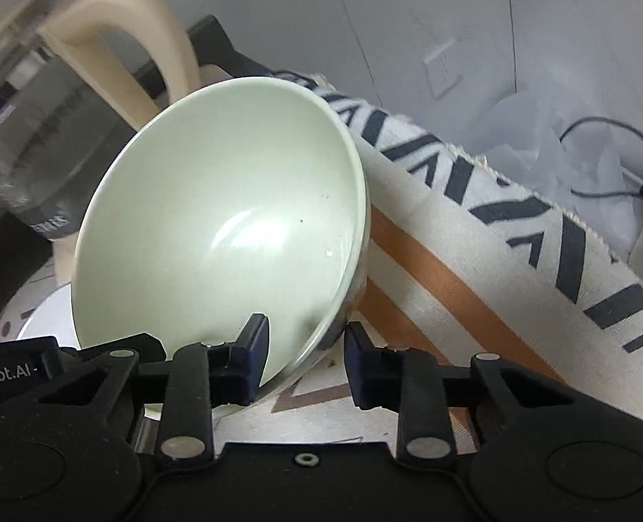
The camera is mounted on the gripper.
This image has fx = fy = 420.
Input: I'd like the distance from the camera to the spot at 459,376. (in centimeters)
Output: The camera is 9.0 centimeters from the spot at 459,376.
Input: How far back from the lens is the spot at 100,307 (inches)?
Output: Around 6.7 inches.
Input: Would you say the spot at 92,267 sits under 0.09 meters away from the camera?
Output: no
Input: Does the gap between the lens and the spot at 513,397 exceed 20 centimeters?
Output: no
